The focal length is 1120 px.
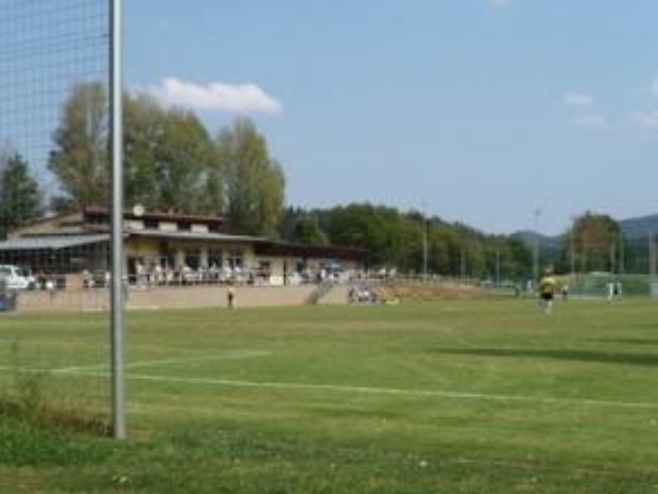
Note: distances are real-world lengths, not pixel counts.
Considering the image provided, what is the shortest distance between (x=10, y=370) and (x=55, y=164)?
838 cm

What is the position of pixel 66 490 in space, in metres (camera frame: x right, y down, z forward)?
(-1.73, 1.61, 7.38)

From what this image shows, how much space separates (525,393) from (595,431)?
11.8ft

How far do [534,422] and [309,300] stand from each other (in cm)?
6759

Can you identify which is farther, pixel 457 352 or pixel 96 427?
pixel 457 352

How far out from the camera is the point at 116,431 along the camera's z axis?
9.62m

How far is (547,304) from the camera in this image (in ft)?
176

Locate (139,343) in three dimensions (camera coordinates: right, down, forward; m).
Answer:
(-4.38, 2.24, 25.99)

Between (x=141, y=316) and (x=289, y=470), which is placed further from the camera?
(x=141, y=316)

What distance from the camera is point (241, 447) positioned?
9.20 meters

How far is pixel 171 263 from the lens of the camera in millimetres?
48288

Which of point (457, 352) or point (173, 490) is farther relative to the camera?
point (457, 352)

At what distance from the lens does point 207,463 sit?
8.26 metres

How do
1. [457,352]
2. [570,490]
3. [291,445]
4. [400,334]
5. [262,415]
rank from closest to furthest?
[570,490] < [291,445] < [262,415] < [457,352] < [400,334]

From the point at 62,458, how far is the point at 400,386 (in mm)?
8224

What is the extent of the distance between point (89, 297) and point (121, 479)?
4.50m

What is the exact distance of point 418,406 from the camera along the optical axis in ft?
44.9

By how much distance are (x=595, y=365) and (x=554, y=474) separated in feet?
38.0

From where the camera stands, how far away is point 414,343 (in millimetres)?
26075

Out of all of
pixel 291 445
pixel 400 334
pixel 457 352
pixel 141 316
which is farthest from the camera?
pixel 141 316

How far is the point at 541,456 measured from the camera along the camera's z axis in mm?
9658

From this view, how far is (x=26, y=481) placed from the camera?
766 centimetres

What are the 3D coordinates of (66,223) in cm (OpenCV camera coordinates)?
(-243, -21, 1052)
